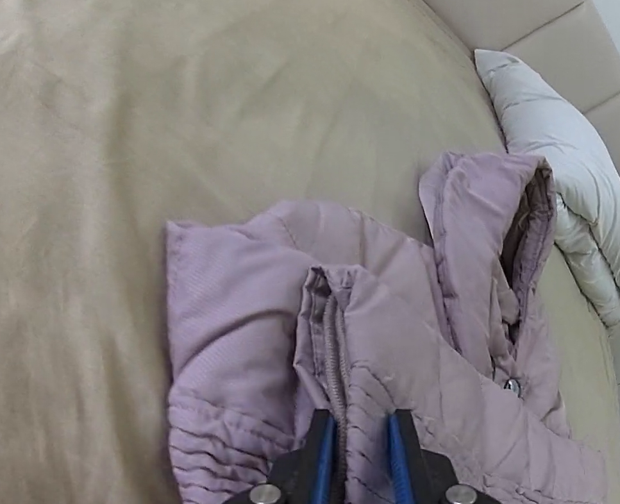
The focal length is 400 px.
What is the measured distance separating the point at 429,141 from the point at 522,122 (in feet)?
2.00

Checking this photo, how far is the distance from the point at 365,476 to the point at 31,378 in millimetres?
112

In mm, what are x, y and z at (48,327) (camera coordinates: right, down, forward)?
(-89, 21, 109)

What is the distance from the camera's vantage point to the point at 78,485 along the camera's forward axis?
9.1 cm

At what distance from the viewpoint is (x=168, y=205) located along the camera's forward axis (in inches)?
6.77

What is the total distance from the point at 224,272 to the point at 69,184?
3.03 inches

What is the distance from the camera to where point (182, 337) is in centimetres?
13.4

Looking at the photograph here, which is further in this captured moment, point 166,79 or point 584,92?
point 584,92

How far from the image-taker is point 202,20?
0.26 meters

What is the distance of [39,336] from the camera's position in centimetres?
10.6

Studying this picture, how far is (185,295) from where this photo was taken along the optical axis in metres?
0.14

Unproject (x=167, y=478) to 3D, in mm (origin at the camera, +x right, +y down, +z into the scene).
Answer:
(-51, 74, 111)

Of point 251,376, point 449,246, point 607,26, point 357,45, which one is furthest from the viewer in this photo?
point 607,26

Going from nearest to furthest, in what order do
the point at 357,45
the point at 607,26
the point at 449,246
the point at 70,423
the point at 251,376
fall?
the point at 70,423 < the point at 251,376 < the point at 449,246 < the point at 357,45 < the point at 607,26

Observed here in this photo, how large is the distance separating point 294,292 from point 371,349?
4.1cm

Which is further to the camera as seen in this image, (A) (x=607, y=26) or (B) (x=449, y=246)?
(A) (x=607, y=26)

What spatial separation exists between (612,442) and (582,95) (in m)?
1.34

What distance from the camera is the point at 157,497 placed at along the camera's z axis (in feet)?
0.35

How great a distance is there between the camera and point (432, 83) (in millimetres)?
642

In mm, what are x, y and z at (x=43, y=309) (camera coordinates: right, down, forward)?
(-92, 15, 111)

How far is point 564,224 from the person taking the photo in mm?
780

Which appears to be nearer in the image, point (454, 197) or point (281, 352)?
point (281, 352)

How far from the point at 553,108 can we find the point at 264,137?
972 millimetres
